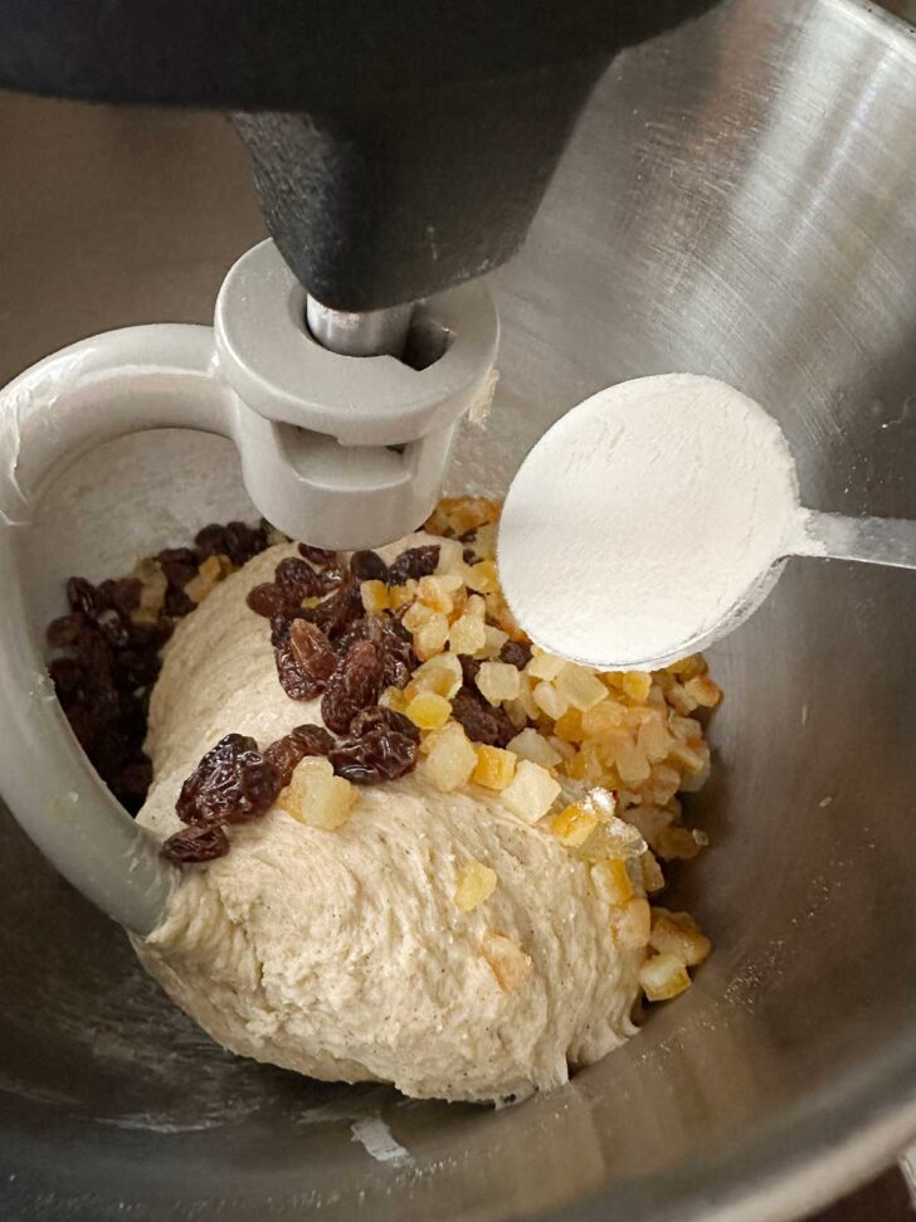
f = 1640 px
estimated depth of the diced candied peel @ (317, 795) (mm) = 282
measured depth of the white powder in spoon (mm) = 280
distance between the dark raisin @ (229, 784) and the diced candied peel @ (317, 795) (mm) = 16
the dark raisin @ (229, 784) depth value (mm) = 284
closest between the pale dough and the spot at pixel (628, 262) = pale dough
the spot at pixel (857, 662) depth beyond the spot at pixel (897, 549) (mm) = 38
viewer distance to the spot at pixel (544, 604) (mm) = 293
